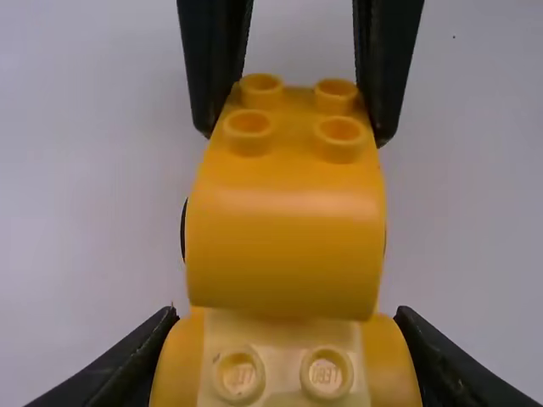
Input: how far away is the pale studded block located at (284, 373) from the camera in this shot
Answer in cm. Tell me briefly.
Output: 6.0cm, roughly.
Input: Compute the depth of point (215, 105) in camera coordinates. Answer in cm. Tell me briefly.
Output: About 6.8cm.
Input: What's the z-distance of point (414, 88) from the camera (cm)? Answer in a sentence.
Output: It's roughly 17.7cm from the lens.
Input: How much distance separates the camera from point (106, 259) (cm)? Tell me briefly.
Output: Estimated at 12.3cm.
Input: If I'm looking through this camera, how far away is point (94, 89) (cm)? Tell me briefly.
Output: 18.7cm from the camera.
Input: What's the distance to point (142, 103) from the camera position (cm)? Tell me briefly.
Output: Depth: 17.8cm.
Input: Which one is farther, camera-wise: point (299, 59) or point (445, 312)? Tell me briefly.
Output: point (299, 59)
